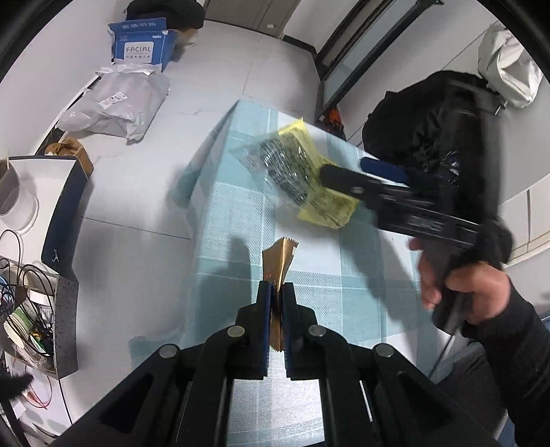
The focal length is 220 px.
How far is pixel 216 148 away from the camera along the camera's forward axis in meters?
0.239

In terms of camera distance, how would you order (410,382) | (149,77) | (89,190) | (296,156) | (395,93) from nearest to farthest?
(410,382)
(296,156)
(89,190)
(395,93)
(149,77)

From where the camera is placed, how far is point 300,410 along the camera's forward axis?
0.135m

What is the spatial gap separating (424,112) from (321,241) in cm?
47.7

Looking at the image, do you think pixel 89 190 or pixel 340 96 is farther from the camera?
pixel 340 96

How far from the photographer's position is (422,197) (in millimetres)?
120

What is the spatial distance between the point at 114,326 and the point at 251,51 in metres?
1.746

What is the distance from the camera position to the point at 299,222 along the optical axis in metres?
0.209

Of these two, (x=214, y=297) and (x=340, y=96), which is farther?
(x=340, y=96)

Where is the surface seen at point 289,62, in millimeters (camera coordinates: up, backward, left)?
(1263, -1355, -115)

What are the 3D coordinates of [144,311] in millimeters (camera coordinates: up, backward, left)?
(-218, -444, 330)

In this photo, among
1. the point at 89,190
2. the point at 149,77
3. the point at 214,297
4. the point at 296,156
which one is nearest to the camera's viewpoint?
the point at 214,297

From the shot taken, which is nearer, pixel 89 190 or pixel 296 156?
pixel 296 156

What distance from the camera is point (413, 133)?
43.4cm

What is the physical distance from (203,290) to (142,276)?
0.446 m

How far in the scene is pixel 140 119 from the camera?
53.5 cm

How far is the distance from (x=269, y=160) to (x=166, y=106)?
793 millimetres

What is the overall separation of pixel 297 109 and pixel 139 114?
2.660 feet

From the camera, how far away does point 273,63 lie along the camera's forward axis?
1.236 meters

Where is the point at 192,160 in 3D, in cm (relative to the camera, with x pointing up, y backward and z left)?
(12.3, -39.0, 15.9)

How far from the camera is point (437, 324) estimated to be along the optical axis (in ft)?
0.521

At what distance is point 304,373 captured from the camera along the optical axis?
61mm

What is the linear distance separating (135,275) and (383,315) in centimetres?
55.1
